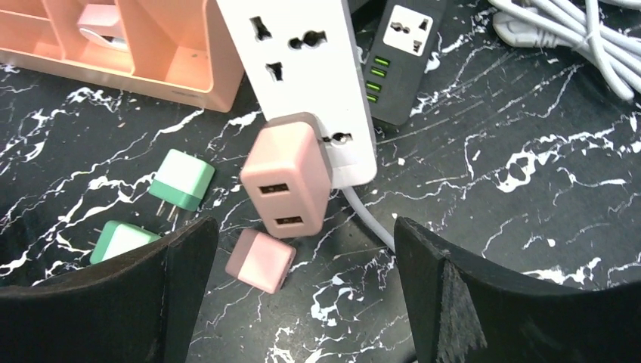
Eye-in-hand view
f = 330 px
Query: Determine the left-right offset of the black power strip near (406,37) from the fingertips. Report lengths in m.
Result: 0.080 metres to the right.
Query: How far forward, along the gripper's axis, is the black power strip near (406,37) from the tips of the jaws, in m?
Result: Approx. 0.182 metres.
